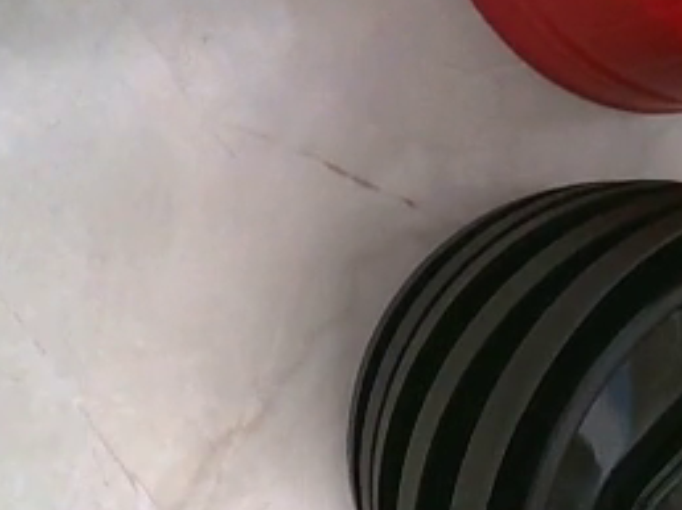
### how far away is the surface at (313,276) from the camera in this shot
(Unit: centimeters) Digits only.
18.2

### how far away is the surface at (27,93) from the camera in this shot
(Unit: centimeters) Digits only.
17.1

### how far away is the surface at (154,365) from the camera in this shot
(Unit: centimeters) Digits only.
17.7

### how far away is the surface at (561,239) from the camera in this shot
(Unit: centimeters) Digits only.
14.3

